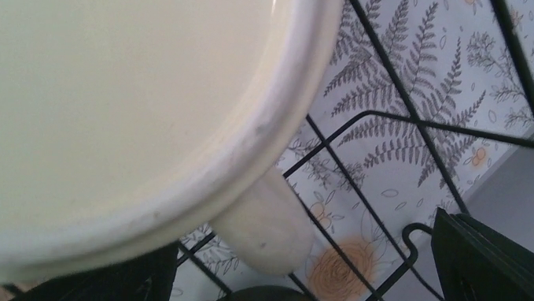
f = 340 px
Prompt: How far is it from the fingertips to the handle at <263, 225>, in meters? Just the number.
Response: 0.026

